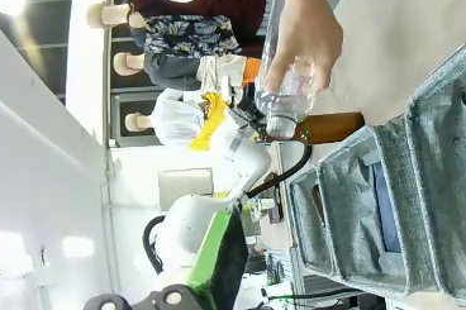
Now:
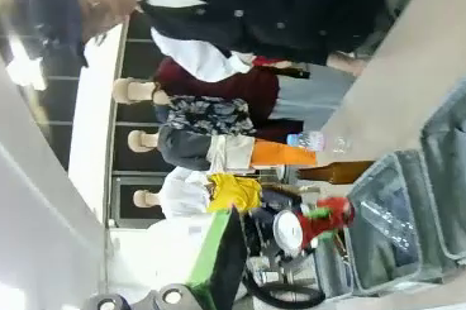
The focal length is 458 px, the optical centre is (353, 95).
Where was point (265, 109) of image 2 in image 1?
[251, 25]
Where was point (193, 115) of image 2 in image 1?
[172, 37]
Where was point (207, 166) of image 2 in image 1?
[197, 85]
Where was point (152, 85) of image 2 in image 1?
[127, 7]
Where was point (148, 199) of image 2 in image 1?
[140, 122]
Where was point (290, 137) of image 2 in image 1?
hidden
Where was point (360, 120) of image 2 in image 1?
[342, 56]
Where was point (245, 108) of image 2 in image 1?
[228, 25]
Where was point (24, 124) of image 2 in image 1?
[7, 59]
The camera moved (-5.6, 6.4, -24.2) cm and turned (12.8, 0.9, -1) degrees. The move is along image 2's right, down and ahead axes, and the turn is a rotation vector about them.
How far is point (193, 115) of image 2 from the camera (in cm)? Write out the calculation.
Match in image 1: (172, 37)
Lens distortion: too large to triangulate
Depth ~ 225.3 cm
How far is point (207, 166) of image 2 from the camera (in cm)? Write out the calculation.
Match in image 1: (197, 85)
Lens distortion: too large to triangulate
Depth ~ 322.2 cm
